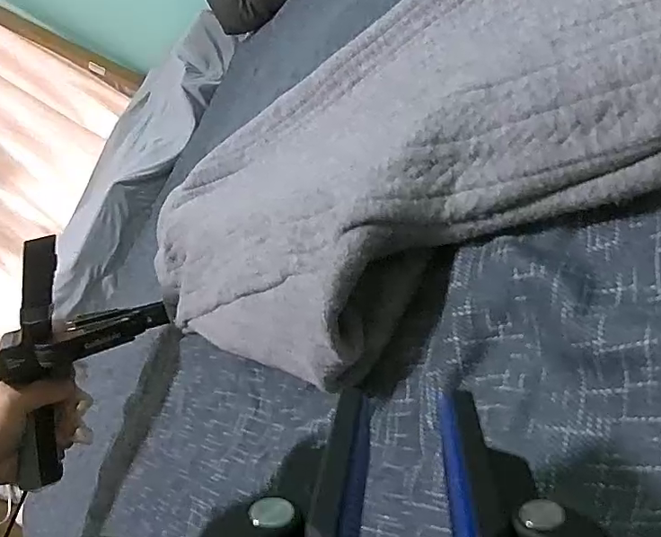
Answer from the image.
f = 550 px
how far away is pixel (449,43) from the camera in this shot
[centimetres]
approximately 25.2 centimetres

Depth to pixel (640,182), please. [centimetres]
approximately 13.1 centimetres

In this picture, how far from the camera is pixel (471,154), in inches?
approximately 6.9 inches

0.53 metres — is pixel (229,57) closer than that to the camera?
no

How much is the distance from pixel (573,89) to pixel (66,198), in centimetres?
approximately 189.7 centimetres

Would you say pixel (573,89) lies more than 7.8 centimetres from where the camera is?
yes

